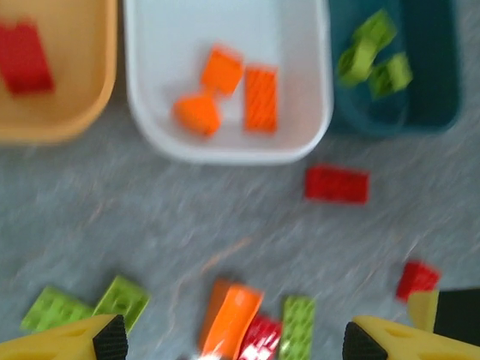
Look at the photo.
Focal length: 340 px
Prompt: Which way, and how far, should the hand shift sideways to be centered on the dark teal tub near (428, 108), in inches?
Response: Roughly 8.4 in right.

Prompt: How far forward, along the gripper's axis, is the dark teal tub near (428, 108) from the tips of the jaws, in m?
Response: 0.316 m more.

